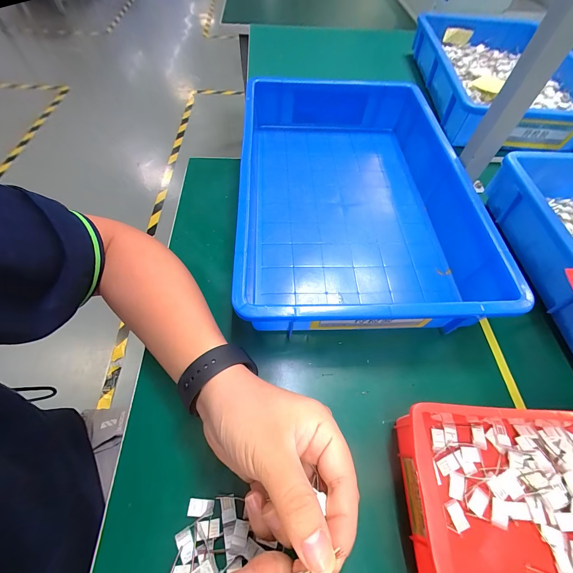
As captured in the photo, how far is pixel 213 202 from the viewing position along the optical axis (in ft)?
1.344

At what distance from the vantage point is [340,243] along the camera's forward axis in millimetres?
376

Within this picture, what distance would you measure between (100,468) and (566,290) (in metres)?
0.638

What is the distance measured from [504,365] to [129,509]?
38.8cm

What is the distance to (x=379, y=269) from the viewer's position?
35.6 centimetres

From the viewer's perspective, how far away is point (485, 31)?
58.0cm

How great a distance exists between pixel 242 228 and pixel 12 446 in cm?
26.1

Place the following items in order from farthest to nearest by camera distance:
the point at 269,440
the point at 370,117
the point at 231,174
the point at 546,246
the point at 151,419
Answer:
the point at 370,117 > the point at 231,174 > the point at 546,246 > the point at 151,419 > the point at 269,440

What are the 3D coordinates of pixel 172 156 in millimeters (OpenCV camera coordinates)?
(-550, -628, 1318)

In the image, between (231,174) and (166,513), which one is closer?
(166,513)

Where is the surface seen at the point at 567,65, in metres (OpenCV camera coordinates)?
(0.500, -0.393, 0.488)

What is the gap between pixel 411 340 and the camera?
312mm

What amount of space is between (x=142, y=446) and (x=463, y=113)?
2.023 ft

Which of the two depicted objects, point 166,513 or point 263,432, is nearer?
point 263,432

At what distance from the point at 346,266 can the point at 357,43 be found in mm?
841

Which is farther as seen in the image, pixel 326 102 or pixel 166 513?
pixel 326 102

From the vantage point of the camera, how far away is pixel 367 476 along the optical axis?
25.0 centimetres

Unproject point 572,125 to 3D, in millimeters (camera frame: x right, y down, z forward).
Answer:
(446, -250, 427)

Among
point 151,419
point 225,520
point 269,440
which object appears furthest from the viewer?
point 151,419

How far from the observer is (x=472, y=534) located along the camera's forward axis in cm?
22.6

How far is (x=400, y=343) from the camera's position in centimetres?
31.0

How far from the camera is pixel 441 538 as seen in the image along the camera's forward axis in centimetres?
18.5

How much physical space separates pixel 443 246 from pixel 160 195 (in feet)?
4.247
